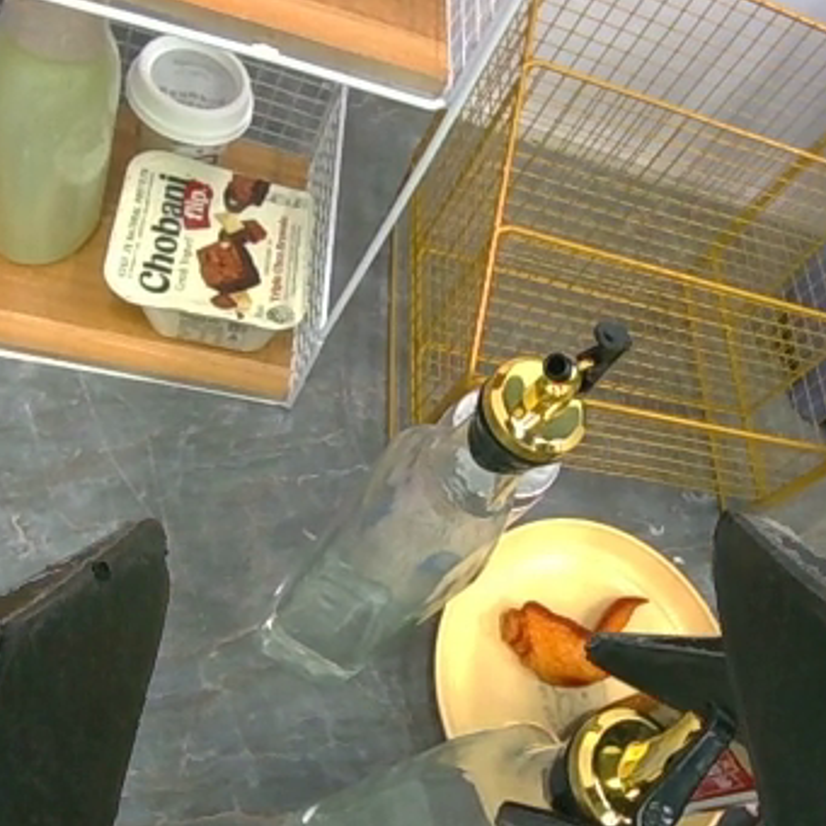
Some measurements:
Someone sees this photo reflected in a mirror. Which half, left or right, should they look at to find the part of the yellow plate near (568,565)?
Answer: Left.
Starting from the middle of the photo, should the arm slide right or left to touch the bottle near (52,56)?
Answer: Left.
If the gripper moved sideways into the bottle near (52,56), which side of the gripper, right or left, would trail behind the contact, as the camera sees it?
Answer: Right.
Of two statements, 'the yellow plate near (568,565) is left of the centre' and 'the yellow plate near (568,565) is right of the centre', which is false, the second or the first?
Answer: The first.
